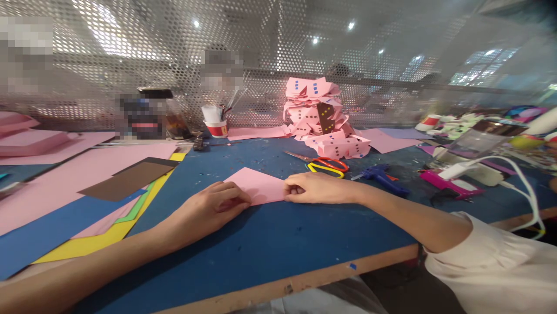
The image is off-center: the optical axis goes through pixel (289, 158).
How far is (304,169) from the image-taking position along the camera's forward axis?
36.5 cm

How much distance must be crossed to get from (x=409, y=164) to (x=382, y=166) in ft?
0.47

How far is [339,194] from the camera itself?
203 millimetres

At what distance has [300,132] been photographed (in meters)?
0.50

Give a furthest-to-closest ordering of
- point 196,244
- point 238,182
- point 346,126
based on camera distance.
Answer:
1. point 346,126
2. point 238,182
3. point 196,244

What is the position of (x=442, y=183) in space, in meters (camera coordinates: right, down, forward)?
(0.366, 0.080, 0.326)

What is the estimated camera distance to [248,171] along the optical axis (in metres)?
0.34

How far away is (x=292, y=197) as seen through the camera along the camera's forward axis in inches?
9.81

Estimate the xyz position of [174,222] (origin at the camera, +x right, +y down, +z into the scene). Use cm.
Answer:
(-14.4, 10.8, 17.1)

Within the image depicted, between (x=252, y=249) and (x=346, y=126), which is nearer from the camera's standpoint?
(x=252, y=249)

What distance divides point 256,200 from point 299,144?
0.30 m

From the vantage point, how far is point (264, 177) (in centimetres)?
32.5

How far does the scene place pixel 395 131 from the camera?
2.250 ft

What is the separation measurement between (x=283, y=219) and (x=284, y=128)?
454 millimetres

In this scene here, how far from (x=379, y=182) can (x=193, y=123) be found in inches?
26.24

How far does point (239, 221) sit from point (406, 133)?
856 millimetres

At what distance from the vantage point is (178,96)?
0.44 meters

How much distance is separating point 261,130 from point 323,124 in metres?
0.26

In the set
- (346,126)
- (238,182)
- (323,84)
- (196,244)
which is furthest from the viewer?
(346,126)

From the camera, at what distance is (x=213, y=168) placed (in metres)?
0.34

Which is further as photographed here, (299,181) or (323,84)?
(323,84)

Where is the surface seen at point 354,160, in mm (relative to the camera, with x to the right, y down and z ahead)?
(204, 12, 428)

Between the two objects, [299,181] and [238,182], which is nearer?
[299,181]
